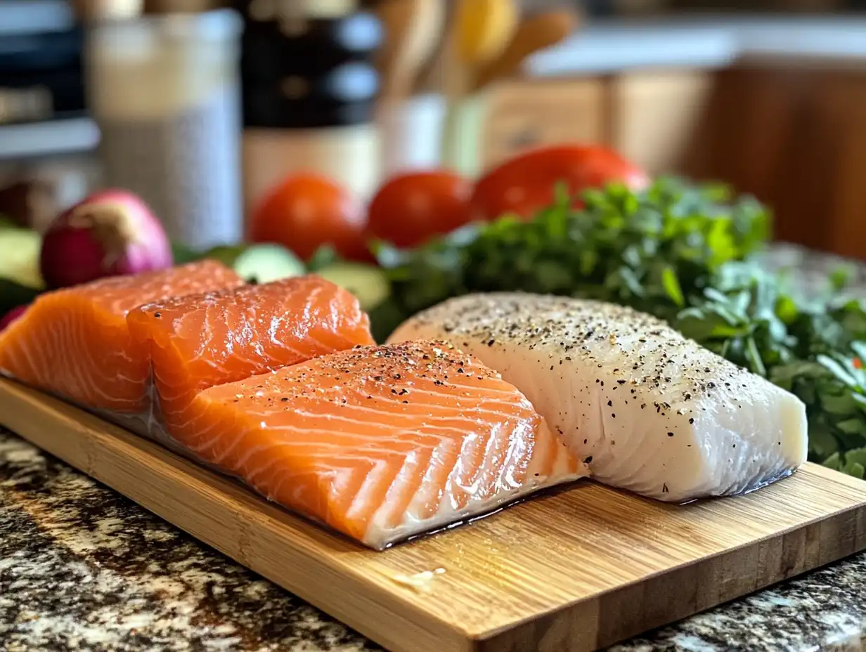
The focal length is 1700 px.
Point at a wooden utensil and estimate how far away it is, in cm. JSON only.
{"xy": [526, 44], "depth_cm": 95.6}
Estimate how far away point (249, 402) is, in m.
0.58
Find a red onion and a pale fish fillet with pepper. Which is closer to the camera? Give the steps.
Red onion: pixel (104, 239), depth ≈ 75.5 cm
Pale fish fillet with pepper: pixel (628, 393), depth ≈ 59.3 cm
Compare the depths: 59.3 < 75.5
Closer to the camera: pale fish fillet with pepper
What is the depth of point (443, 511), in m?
0.56
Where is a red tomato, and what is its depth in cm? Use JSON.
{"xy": [544, 178], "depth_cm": 90.4}
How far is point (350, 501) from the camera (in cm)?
55.2
